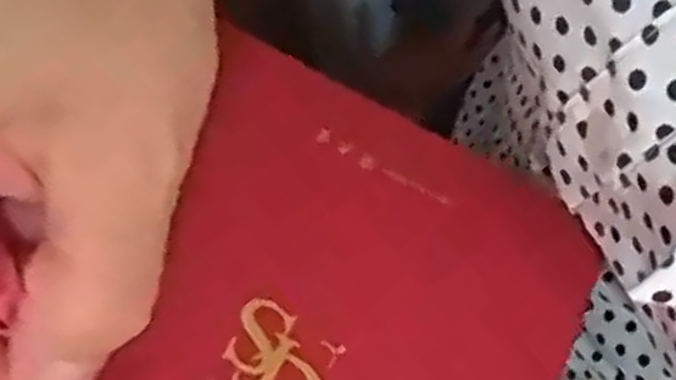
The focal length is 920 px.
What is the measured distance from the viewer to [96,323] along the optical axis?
0.557ft

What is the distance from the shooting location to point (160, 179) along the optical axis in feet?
0.56

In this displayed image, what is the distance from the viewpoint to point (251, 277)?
0.713ft

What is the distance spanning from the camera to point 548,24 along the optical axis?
0.661ft

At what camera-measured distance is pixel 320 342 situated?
0.21 m

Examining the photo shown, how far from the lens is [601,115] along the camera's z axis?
0.19 m

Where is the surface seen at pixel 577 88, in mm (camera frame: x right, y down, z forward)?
(52, -22, 198)

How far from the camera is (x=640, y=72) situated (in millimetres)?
179

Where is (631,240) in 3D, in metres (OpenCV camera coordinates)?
(0.067, 0.011, 0.203)

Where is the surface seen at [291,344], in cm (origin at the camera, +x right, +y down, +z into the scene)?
(-1.0, 3.5, 21.1)

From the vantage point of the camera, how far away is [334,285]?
0.728 ft

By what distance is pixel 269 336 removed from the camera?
0.21 meters
